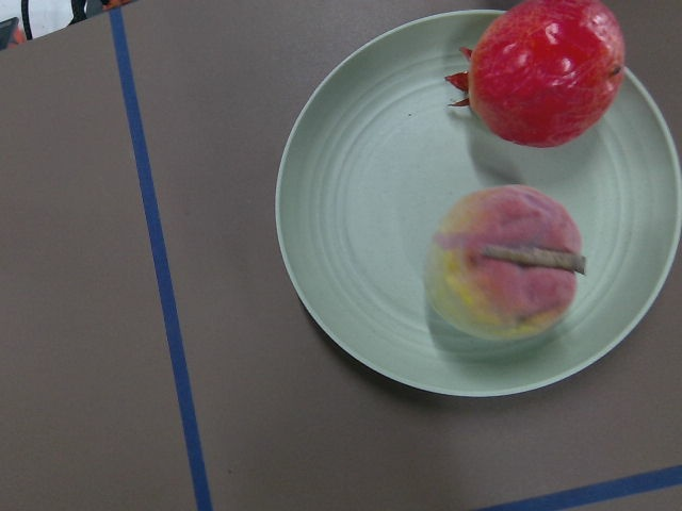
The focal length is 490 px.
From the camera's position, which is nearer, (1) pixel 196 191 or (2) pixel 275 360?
(2) pixel 275 360

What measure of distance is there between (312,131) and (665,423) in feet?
0.891

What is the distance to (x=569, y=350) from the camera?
0.272 m

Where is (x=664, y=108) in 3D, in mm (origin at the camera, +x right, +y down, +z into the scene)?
(202, -91, 305)

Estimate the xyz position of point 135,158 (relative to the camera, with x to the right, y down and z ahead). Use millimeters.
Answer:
(-148, -69, 353)

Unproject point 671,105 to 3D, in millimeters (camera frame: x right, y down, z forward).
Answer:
(206, -92, 305)

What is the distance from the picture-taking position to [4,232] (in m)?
0.359

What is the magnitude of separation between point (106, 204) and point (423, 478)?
28.2 cm

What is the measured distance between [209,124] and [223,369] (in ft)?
0.561

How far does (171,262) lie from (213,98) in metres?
0.120

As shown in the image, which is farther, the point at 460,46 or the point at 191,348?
the point at 191,348

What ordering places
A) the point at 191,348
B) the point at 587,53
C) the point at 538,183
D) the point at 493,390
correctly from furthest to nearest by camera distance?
the point at 191,348, the point at 538,183, the point at 493,390, the point at 587,53

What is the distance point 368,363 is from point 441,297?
0.058 meters

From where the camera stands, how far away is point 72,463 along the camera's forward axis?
329 mm

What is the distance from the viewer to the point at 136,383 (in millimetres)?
330

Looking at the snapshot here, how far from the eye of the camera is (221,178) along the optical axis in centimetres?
34.1

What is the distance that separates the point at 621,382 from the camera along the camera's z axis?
28.9 cm

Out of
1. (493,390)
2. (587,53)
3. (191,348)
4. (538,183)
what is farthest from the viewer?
(191,348)

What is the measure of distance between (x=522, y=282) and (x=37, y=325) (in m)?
0.323

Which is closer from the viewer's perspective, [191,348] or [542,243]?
[542,243]

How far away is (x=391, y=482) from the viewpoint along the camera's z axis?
0.300 metres

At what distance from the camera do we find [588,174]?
11.60 inches

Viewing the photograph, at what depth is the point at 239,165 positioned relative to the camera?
1.117ft
